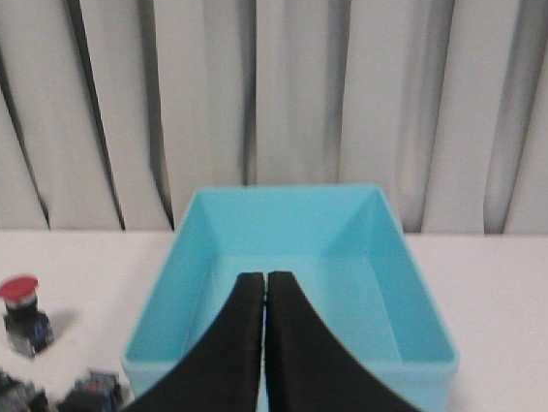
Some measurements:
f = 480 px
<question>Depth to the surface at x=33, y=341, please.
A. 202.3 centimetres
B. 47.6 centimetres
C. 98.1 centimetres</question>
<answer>B. 47.6 centimetres</answer>
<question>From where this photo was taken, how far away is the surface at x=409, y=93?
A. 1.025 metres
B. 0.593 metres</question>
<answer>B. 0.593 metres</answer>
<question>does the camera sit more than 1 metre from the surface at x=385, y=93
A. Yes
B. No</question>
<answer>B. No</answer>
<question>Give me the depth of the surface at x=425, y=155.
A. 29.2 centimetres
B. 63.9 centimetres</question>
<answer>B. 63.9 centimetres</answer>
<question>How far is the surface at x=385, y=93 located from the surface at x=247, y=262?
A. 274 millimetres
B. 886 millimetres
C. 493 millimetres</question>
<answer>A. 274 millimetres</answer>
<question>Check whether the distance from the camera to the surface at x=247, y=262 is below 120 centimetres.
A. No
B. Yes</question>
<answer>B. Yes</answer>
